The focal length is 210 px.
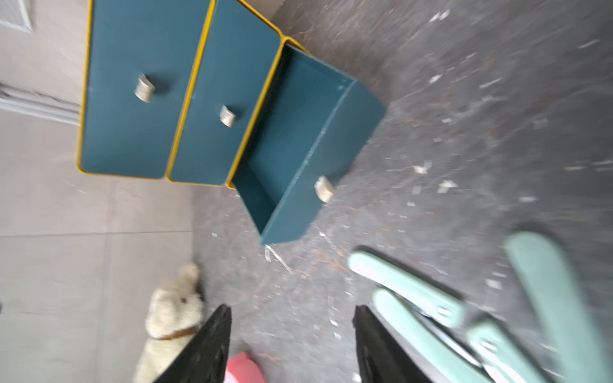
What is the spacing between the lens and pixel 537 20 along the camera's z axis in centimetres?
15.0

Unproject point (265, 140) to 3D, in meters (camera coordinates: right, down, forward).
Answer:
(-0.050, -0.080, 0.361)

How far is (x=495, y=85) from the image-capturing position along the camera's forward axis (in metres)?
0.163

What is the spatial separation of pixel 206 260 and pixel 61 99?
512mm

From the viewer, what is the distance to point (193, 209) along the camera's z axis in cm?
60.0

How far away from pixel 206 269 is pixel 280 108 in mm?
387

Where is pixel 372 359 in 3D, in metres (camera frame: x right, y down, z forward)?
(0.024, 0.048, 0.067)

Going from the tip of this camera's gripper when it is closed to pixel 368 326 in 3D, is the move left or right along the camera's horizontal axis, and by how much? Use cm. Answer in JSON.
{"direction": "right", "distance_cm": 2.6}

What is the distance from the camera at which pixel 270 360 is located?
12.58 inches

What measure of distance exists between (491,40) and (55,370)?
84.1 centimetres

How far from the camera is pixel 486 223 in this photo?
0.526 ft

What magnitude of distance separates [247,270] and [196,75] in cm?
29.3

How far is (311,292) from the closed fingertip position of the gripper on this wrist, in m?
0.192

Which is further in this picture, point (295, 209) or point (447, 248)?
point (295, 209)

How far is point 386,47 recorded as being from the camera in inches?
8.98

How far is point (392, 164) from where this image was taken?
0.214 m

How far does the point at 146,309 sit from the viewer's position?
0.562 m

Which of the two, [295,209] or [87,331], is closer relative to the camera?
[295,209]

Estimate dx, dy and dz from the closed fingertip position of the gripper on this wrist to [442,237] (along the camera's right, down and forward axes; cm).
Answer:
(12.3, -1.5, 8.4)

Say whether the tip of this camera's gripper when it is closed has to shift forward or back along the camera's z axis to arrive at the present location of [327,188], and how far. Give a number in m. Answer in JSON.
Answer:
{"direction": "forward", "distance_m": 0.127}

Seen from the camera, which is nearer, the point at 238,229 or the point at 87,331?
the point at 238,229

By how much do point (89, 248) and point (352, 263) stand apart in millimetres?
629

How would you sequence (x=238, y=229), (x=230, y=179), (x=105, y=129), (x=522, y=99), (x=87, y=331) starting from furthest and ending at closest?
(x=87, y=331)
(x=238, y=229)
(x=230, y=179)
(x=105, y=129)
(x=522, y=99)

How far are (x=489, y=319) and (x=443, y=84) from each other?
6.98 inches

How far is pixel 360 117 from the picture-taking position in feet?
0.666

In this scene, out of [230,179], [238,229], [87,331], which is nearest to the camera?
[230,179]

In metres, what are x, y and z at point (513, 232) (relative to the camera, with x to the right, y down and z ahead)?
(0.153, 0.027, 0.150)
